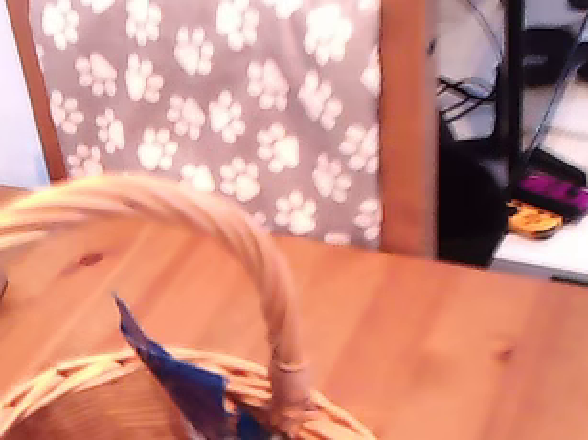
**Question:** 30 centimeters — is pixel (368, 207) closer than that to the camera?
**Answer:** Nope.

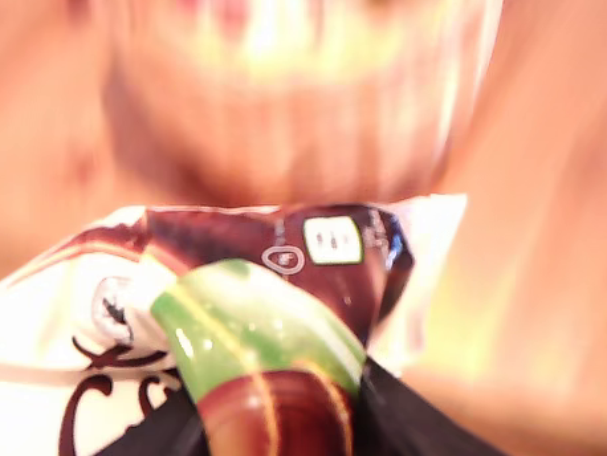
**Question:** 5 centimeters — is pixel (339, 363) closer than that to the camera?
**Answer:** Nope.

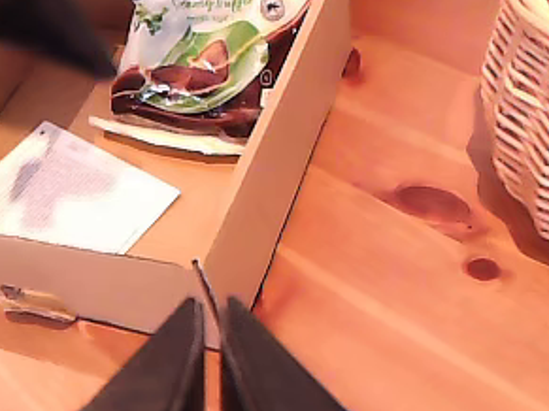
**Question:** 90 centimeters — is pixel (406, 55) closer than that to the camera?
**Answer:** Yep.

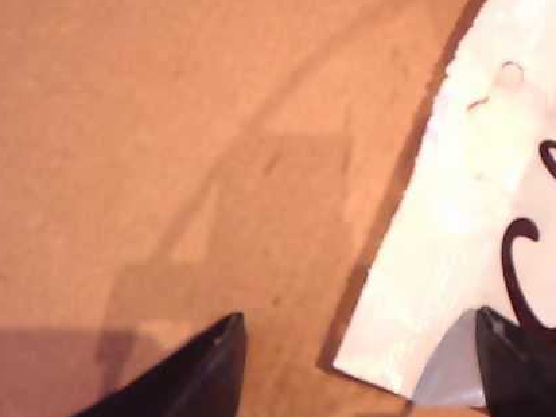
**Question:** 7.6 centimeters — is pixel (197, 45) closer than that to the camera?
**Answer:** Nope.

